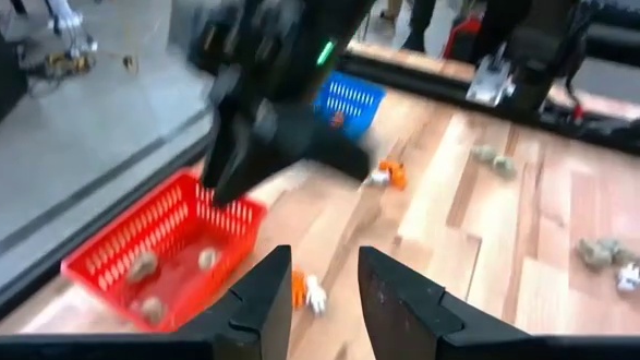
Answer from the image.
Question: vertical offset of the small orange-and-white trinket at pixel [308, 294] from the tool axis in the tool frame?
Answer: down 142 millimetres

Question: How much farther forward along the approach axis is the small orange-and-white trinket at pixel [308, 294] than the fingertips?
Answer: 187 millimetres

